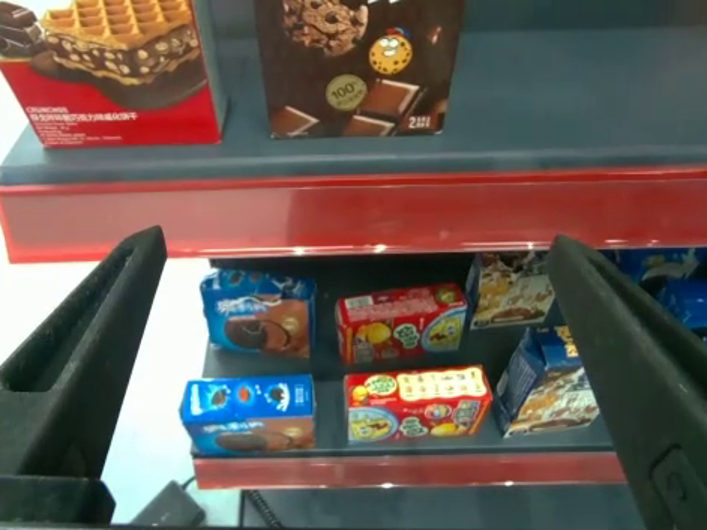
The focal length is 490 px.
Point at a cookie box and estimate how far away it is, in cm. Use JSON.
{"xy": [412, 404], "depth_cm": 49.8}
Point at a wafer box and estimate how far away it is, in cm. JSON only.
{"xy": [104, 60], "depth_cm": 22.3}
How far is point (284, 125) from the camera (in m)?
0.25
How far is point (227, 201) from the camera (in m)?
0.25
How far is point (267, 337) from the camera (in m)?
0.60
